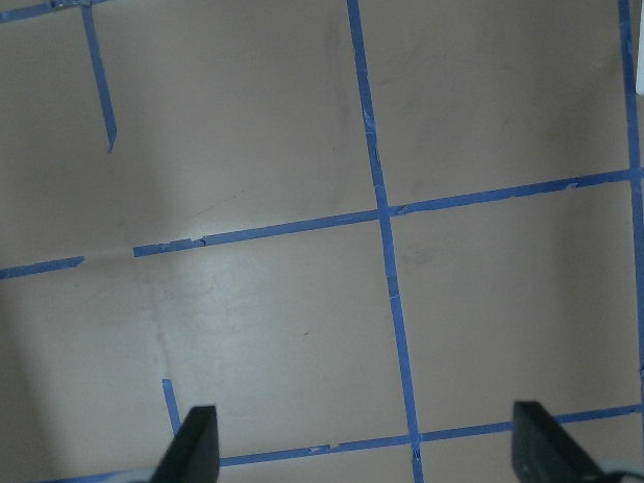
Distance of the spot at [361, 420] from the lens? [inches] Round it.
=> around 20 in
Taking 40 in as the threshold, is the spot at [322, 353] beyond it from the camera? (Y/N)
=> N
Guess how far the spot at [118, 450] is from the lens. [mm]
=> around 525 mm
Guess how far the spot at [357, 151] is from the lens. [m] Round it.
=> around 0.46 m
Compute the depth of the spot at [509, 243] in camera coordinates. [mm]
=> around 467 mm
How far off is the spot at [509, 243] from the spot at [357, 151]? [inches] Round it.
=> around 7 in
